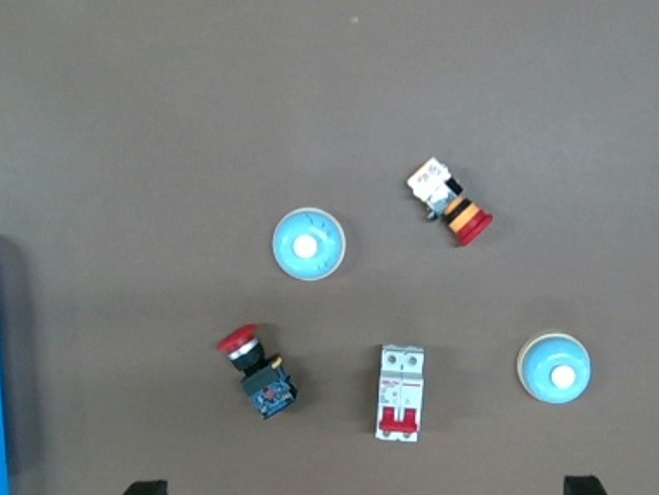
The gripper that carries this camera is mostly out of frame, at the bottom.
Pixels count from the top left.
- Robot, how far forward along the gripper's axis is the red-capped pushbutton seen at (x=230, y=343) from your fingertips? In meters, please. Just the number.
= 0.405
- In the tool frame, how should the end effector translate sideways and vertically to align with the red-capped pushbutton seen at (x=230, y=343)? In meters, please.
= left by 0.139; down by 0.070
